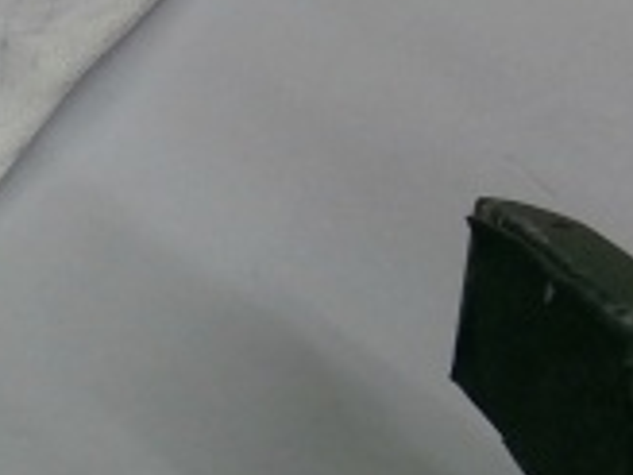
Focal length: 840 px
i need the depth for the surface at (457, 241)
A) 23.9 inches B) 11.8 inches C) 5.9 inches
C) 5.9 inches

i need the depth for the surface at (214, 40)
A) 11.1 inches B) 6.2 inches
B) 6.2 inches

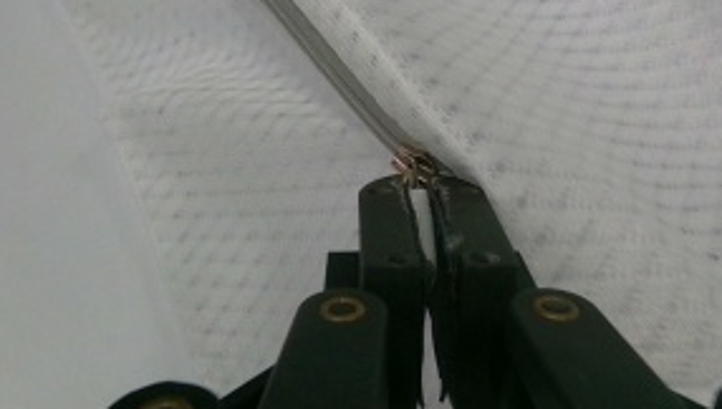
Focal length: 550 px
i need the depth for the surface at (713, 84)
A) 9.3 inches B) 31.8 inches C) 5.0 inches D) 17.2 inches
C) 5.0 inches

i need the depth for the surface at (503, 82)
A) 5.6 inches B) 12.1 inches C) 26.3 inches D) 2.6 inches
A) 5.6 inches

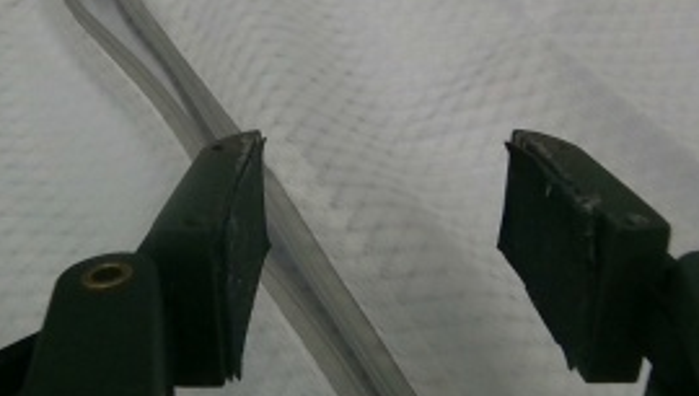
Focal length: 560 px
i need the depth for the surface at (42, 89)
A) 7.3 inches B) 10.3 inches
A) 7.3 inches

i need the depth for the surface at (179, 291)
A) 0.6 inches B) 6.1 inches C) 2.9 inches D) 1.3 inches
C) 2.9 inches

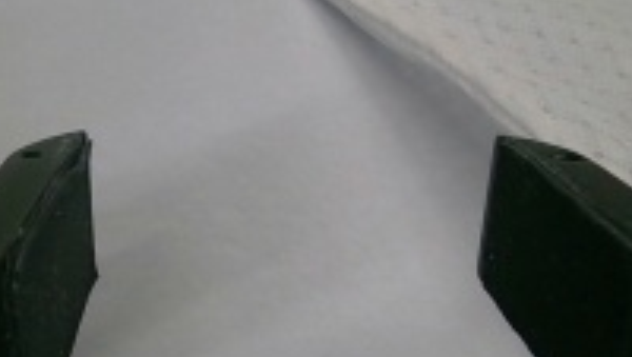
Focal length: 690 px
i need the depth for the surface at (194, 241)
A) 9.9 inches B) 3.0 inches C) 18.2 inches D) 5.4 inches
D) 5.4 inches

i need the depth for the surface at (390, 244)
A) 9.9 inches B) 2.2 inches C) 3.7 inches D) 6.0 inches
D) 6.0 inches

